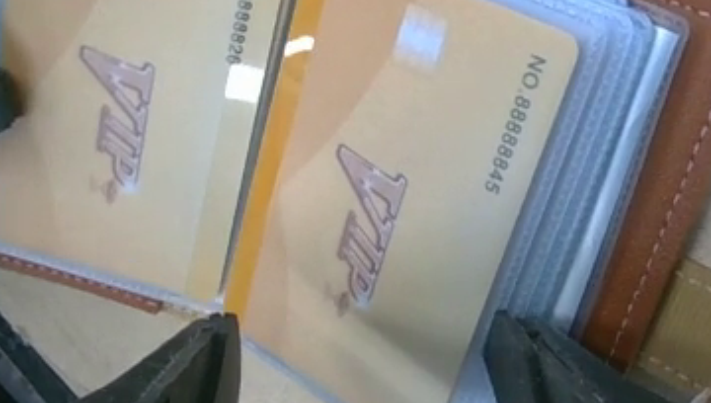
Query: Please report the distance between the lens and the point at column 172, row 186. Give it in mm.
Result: Approximately 176 mm.
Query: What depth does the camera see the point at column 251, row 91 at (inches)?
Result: The camera is 6.4 in from the point at column 251, row 91.
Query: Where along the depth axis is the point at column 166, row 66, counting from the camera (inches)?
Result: Maybe 6.5 in.
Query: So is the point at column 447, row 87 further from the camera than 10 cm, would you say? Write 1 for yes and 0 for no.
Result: 1
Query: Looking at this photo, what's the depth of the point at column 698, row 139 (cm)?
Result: Approximately 13.2 cm.
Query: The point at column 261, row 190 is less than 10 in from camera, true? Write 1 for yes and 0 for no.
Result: 1
